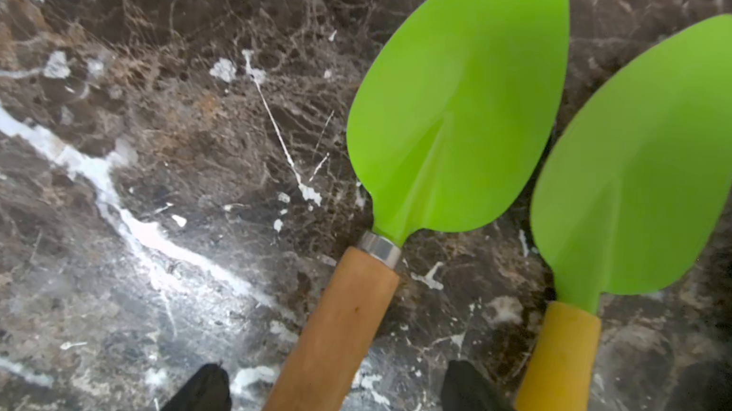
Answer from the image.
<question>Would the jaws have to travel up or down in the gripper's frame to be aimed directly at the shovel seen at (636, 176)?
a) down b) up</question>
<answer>b</answer>
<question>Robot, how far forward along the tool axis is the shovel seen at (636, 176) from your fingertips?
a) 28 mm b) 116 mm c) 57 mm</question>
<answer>c</answer>
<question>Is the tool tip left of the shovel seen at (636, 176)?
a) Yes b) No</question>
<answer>a</answer>
